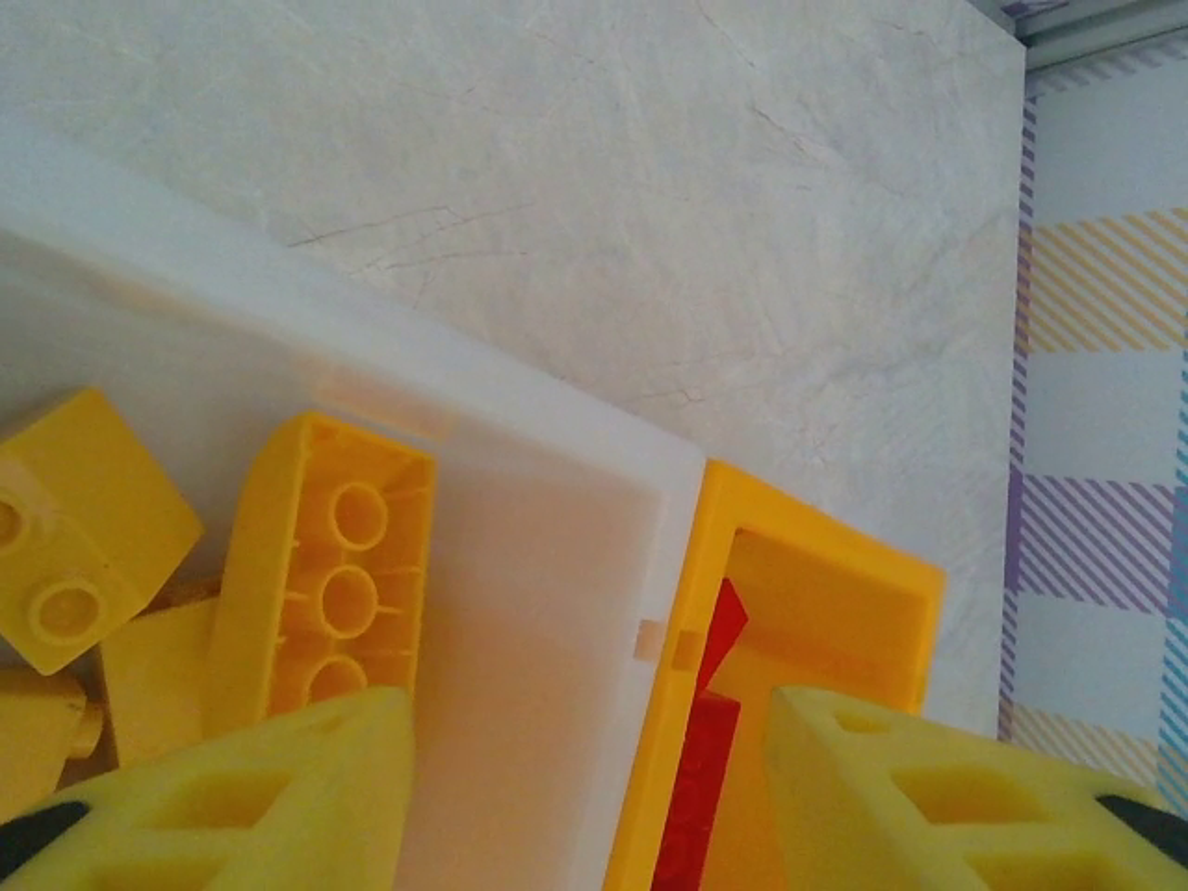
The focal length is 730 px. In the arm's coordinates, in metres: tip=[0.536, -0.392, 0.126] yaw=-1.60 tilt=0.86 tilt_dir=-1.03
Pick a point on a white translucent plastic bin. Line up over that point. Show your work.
White translucent plastic bin: pixel (557, 632)
Where the gripper would land: (364, 631)
Gap right in the image ≈ 0.023 m
Gap up in the image ≈ 0.001 m
Image right, in the arm's axes = (cos(yaw), sin(yaw)) = (cos(-1.60), sin(-1.60)) = (-0.029, -1.000)
Image up, in the arm's axes = (-sin(yaw), cos(yaw)) = (1.000, -0.029)
Move = gap right × image right + gap up × image up = 0.023 × (-0.029, -1.000) + 0.001 × (1.000, -0.029) = (0.000, -0.023) m
New position = tip + move = (0.536, -0.392) + (0.000, -0.023) = (0.536, -0.415) m
Length of the move = √(0.000² + (-0.023)²) = 0.023 m
Lined up before moving (within 0.02 m)? 0.023 ≥ 0.02, so no
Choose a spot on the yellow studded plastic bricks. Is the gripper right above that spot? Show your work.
Yellow studded plastic bricks: pixel (84, 502)
Where the gripper would land: (364, 631)
Gap right in the image ≈ -0.043 m
Gap up in the image ≈ 0.027 m
Image right, in the arm's axes = (cos(yaw), sin(yaw)) = (cos(-1.60), sin(-1.60)) = (-0.029, -1.000)
Image up, in the arm's axes = (-sin(yaw), cos(yaw)) = (1.000, -0.029)
Move = gap right × image right + gap up × image up = -0.043 × (-0.029, -1.000) + 0.027 × (1.000, -0.029) = (0.028, 0.042) m
New position = tip + move = (0.536, -0.392) + (0.028, 0.042) = (0.564, -0.350) m
Length of the move = √(0.028² + 0.042²) = 0.050 m
Lined up (within 0.02 m)? 0.050 ≥ 0.02, so no
